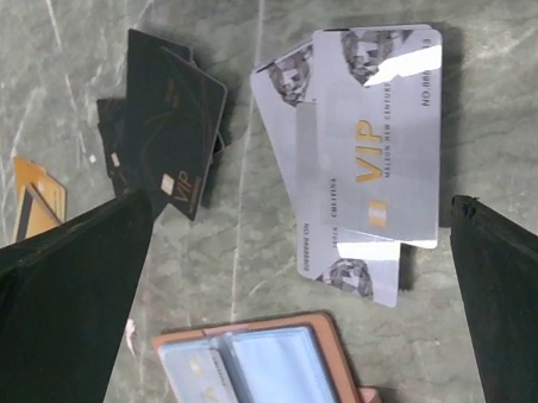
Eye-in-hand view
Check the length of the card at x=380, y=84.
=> It comes to about 8.5 centimeters.
